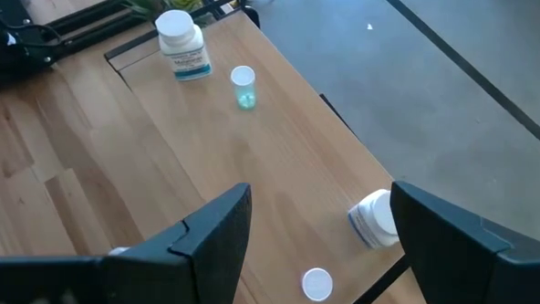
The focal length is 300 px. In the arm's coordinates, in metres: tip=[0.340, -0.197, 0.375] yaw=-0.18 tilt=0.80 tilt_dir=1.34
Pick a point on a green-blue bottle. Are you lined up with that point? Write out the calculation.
Green-blue bottle: pixel (243, 87)
Going straight down, the gripper lands at: (296, 251)
Offset right in the picture ≈ -0.064 m
Offset up in the picture ≈ 0.166 m
Picture right, in the arm's axes = (cos(yaw), sin(yaw)) = (cos(-0.18), sin(-0.18)) = (0.984, -0.179)
Picture up, in the arm's axes = (-sin(yaw), cos(yaw)) = (0.179, 0.984)
Move = offset right × picture right + offset up × picture up = -0.064 × (0.984, -0.179) + 0.166 × (0.179, 0.984) = (-0.033, 0.175) m
Goal = tip + move = (0.340, -0.197) + (-0.033, 0.175) = (0.307, -0.022) m
Distance to move = √((-0.033)² + 0.175²) = 0.178 m
Lined up (within 0.02 m)? 0.178 ≥ 0.02, so no
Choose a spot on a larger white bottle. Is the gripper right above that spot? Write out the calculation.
Larger white bottle: pixel (182, 44)
Going straight down, the gripper lands at: (296, 251)
Offset right in the picture ≈ -0.133 m
Offset up in the picture ≈ 0.212 m
Picture right, in the arm's axes = (cos(yaw), sin(yaw)) = (cos(-0.18), sin(-0.18)) = (0.984, -0.179)
Picture up, in the arm's axes = (-sin(yaw), cos(yaw)) = (0.179, 0.984)
Move = offset right × picture right + offset up × picture up = -0.133 × (0.984, -0.179) + 0.212 × (0.179, 0.984) = (-0.093, 0.232) m
Goal = tip + move = (0.340, -0.197) + (-0.093, 0.232) = (0.247, 0.035) m
Distance to move = √((-0.093)² + 0.232²) = 0.250 m
Lined up (within 0.02 m)? 0.250 ≥ 0.02, so no
